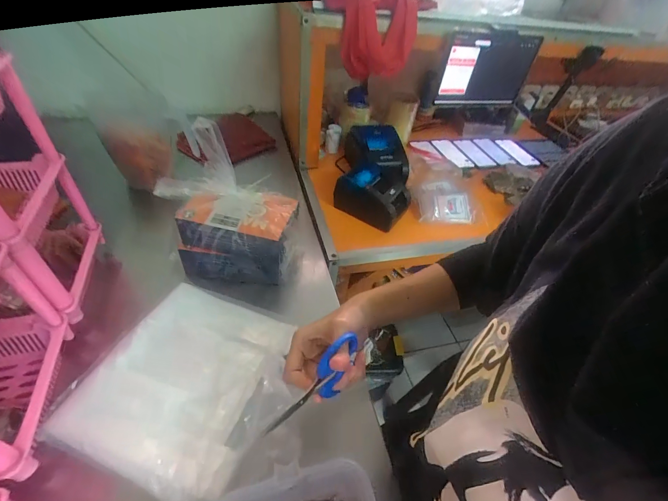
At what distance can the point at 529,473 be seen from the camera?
0.196 meters

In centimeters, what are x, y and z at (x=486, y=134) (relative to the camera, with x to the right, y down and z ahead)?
(54.0, -41.4, 115.9)

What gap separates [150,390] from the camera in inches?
17.02

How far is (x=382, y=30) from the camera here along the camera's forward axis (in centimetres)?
73.4

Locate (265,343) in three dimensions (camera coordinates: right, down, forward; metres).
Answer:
(-0.103, 0.139, 0.489)

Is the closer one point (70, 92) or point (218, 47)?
point (218, 47)

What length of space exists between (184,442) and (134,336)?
177 millimetres

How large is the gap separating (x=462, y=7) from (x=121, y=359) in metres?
0.998

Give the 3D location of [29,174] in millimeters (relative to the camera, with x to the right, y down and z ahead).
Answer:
(-471, -118, 506)

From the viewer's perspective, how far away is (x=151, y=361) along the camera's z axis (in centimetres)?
45.7

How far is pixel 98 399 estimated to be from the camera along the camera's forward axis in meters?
0.408

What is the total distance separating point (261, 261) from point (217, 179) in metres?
0.151

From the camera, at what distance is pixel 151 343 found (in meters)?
0.473

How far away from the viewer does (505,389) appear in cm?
22.2

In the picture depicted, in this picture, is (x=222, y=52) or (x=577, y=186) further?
(x=222, y=52)

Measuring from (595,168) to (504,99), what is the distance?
78.6 cm

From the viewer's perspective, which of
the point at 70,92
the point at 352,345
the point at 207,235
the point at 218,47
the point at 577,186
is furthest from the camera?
the point at 70,92

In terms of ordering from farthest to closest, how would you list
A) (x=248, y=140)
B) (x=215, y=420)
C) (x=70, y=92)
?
1. (x=70, y=92)
2. (x=248, y=140)
3. (x=215, y=420)

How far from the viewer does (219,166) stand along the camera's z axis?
1.682 ft

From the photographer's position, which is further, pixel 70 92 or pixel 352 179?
pixel 70 92

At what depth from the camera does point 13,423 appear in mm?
387

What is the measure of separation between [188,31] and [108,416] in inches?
30.08

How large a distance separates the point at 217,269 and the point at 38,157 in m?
0.308
